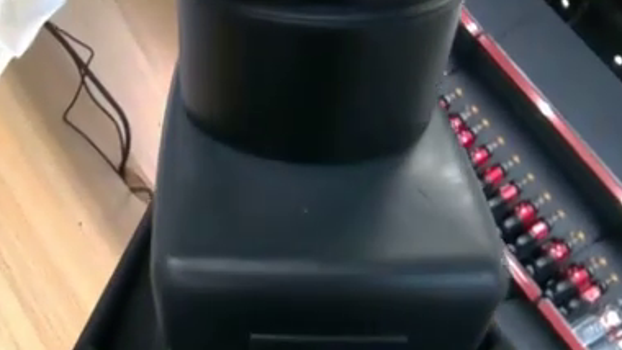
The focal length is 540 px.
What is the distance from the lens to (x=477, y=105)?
6.020ft

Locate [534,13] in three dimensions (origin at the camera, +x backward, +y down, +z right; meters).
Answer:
(-1.990, -0.544, 0.750)

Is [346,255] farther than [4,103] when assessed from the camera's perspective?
No

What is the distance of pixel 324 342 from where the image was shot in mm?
59

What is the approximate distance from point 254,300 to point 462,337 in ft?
0.079

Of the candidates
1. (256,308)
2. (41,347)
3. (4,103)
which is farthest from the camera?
(4,103)

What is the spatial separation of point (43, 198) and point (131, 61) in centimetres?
26.9

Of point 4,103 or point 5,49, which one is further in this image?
point 4,103

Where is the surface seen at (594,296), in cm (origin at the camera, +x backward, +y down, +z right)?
(-169.8, 37.2, 84.2)

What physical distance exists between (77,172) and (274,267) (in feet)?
1.364

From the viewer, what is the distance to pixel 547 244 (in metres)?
1.747

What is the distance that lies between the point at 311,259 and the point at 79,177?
41.2cm

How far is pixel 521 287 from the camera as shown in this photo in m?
1.740

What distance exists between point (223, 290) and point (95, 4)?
63.3 cm

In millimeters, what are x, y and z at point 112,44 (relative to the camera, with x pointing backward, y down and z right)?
(-591, -147, -225)

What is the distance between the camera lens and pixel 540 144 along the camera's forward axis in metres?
1.831

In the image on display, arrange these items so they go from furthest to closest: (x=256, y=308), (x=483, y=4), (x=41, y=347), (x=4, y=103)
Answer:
(x=483, y=4) > (x=4, y=103) > (x=41, y=347) > (x=256, y=308)

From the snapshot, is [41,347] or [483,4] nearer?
[41,347]

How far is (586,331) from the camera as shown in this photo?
1.703m

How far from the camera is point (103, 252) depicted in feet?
1.238

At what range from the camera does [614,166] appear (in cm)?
182.6

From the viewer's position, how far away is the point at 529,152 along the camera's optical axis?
181.6 cm

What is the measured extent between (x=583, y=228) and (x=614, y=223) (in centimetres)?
9.3
